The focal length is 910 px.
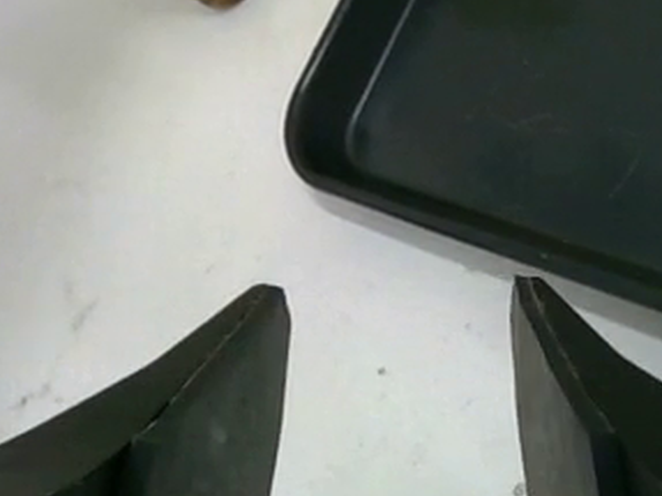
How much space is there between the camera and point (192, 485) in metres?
0.098

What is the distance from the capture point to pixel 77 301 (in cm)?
46.3

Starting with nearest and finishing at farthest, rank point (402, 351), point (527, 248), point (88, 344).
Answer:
1. point (527, 248)
2. point (402, 351)
3. point (88, 344)

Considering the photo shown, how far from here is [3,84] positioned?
1.960ft

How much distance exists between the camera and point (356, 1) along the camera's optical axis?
37.9 centimetres

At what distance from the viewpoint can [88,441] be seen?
0.088 metres

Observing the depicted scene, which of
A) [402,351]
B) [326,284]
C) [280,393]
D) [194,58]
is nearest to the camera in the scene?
[280,393]

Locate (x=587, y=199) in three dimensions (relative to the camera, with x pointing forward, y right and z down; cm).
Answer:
(30.2, 8.7, -1.6)

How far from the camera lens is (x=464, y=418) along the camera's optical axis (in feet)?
1.002

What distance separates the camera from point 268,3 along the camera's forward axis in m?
0.454

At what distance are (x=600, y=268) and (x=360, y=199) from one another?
101 millimetres

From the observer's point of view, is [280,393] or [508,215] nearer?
[280,393]

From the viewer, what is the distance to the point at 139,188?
46.5 cm

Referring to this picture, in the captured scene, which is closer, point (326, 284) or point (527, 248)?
point (527, 248)

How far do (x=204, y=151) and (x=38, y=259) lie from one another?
0.120m

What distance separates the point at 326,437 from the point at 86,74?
29.5 centimetres

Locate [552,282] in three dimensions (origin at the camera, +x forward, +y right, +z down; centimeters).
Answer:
(30.2, 7.5, 1.2)

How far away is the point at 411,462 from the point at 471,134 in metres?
0.123

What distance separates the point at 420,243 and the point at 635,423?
257 millimetres

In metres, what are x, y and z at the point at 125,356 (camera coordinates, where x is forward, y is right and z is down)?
(0.426, -0.091, 0.048)

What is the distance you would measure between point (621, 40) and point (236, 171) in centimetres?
18.7

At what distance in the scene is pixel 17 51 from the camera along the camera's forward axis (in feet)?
1.978

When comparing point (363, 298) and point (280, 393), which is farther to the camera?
point (363, 298)
